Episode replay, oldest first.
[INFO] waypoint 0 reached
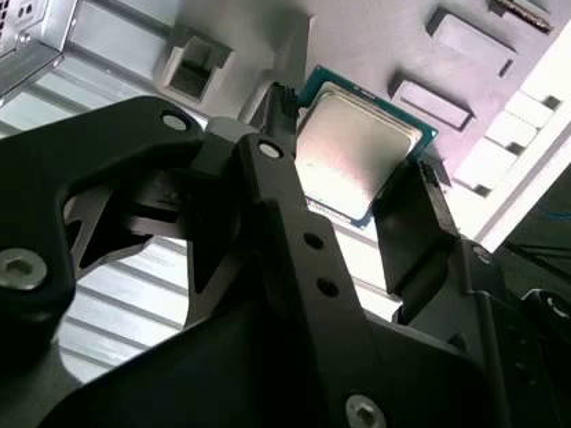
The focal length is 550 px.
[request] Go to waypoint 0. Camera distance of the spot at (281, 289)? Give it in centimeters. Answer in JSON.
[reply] {"answer_cm": 8.3}
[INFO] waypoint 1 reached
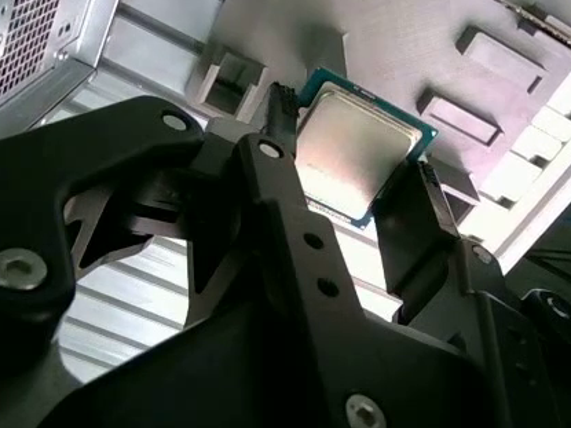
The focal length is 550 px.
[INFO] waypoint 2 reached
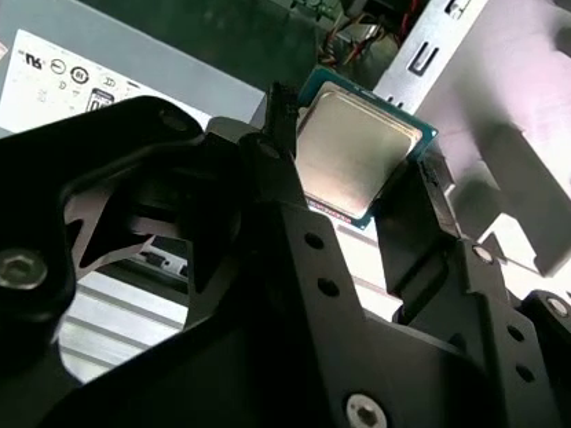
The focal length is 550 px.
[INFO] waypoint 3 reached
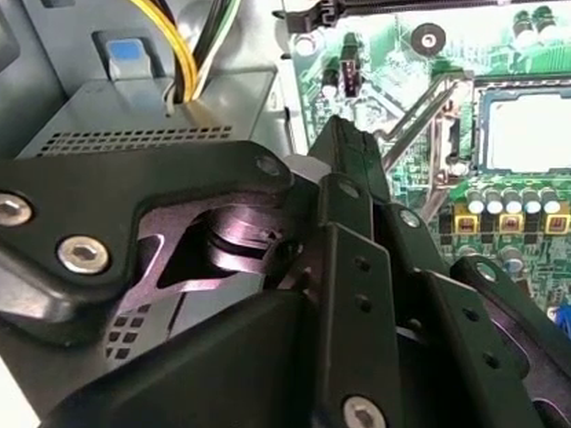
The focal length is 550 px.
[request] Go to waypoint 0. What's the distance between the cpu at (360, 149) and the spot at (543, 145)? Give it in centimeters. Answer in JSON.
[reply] {"answer_cm": 27.9}
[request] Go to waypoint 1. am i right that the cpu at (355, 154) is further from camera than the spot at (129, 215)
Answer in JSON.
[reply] {"answer": true}
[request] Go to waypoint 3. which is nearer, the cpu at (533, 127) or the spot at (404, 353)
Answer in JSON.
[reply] {"answer": "spot at (404, 353)"}
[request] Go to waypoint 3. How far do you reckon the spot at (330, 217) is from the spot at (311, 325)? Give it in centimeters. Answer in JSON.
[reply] {"answer_cm": 3.3}
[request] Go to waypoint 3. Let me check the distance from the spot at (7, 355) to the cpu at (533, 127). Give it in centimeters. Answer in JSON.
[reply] {"answer_cm": 18.1}
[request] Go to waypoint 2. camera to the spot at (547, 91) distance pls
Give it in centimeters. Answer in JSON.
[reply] {"answer_cm": 35.2}
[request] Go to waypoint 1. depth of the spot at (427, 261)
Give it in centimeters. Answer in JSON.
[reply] {"answer_cm": 13.3}
